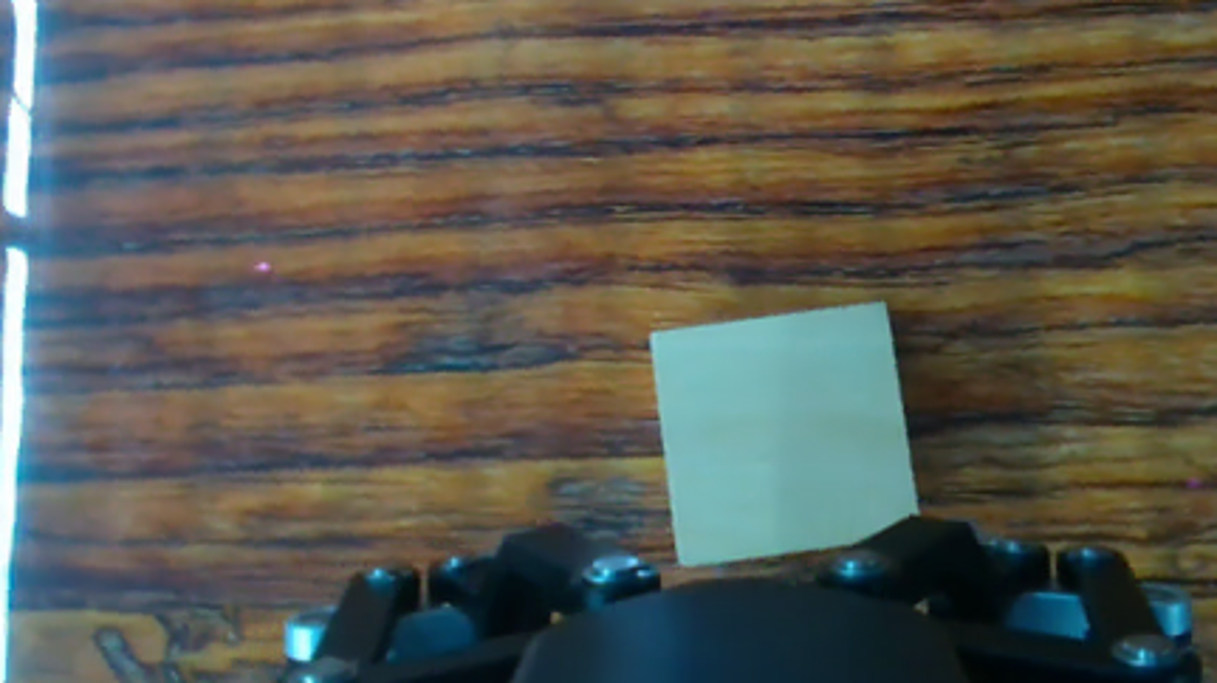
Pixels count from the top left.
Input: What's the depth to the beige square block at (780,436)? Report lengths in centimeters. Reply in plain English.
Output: Seen from the camera, the beige square block at (780,436) lies at a depth of 31.5cm.
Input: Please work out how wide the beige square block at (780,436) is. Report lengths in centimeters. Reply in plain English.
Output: Width-wise, the beige square block at (780,436) comes in at 5.9cm.
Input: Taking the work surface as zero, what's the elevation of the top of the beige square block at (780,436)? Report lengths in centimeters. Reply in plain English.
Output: The top of the beige square block at (780,436) is 5.7cm above the work surface.
